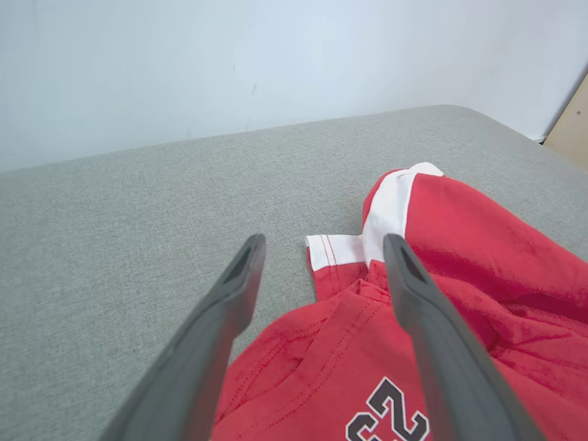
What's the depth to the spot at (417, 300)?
2.9 in

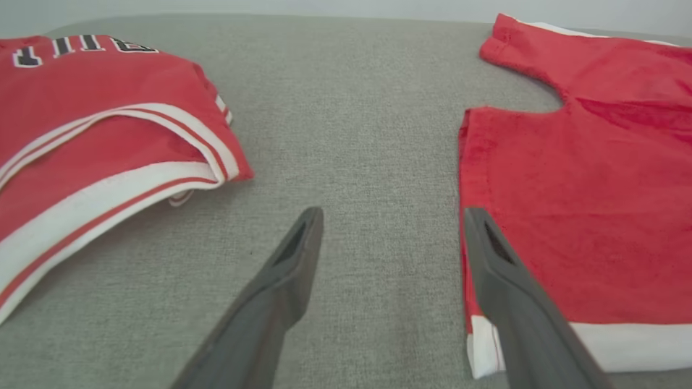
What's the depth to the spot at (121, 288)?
6.6 in

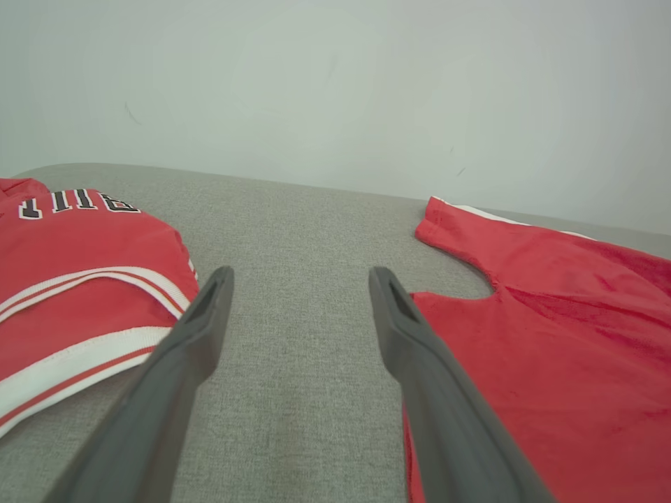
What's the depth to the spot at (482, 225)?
14.7 in

